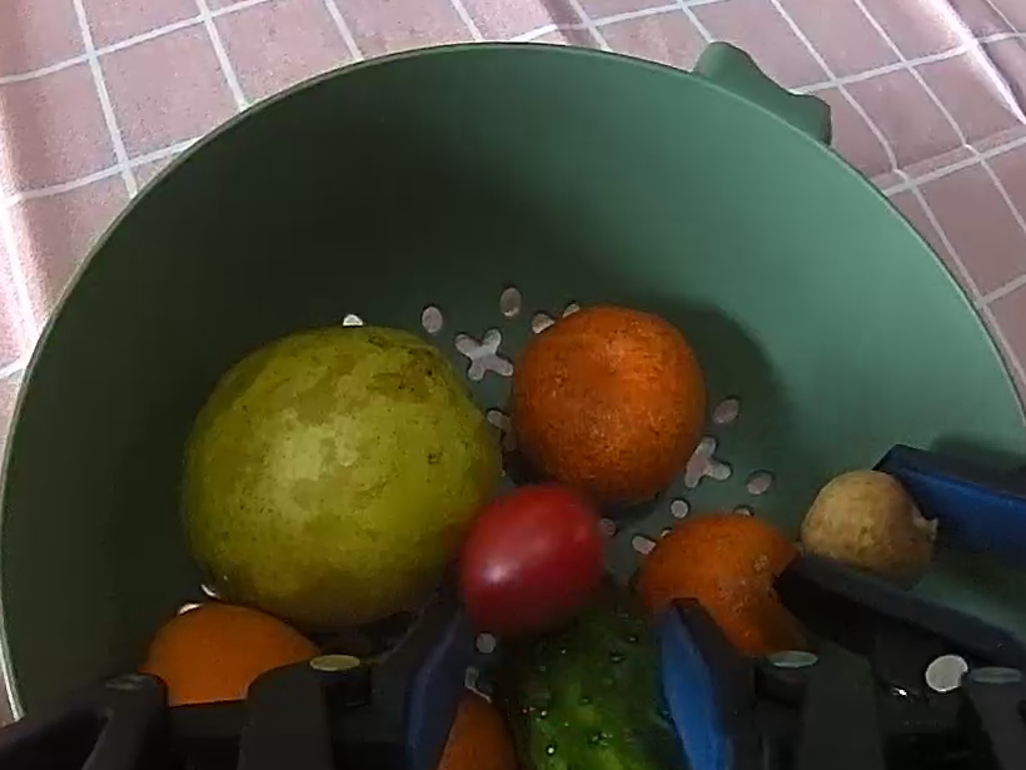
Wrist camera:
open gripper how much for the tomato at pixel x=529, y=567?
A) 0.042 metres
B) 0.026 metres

B

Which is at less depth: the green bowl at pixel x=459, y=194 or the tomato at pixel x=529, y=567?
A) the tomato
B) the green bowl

A

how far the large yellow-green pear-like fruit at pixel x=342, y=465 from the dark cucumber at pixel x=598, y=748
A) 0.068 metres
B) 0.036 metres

A

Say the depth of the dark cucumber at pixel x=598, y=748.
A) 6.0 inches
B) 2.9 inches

A

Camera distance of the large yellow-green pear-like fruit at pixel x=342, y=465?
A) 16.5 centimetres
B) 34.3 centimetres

A

